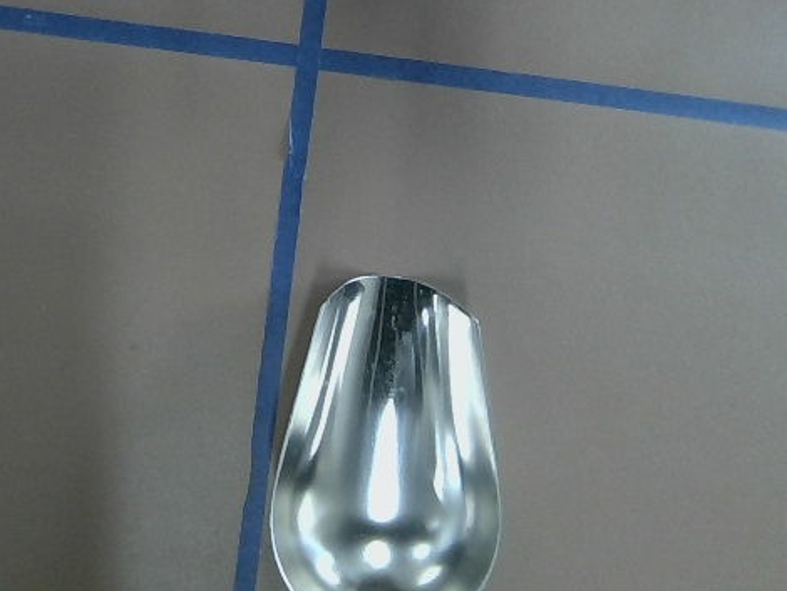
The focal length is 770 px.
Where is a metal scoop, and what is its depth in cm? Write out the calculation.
Location: (384, 499)
Opposite edges: (280, 457), (494, 457)
Size in pixels = 494 - 280 = 214 px
Real size: about 9.6 cm
Distance = focal length * real size / size in pixels = 770 * 9.6 / 214 = 34.5 cm
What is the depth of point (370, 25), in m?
0.35
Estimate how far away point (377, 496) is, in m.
0.34
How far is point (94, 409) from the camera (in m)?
0.35
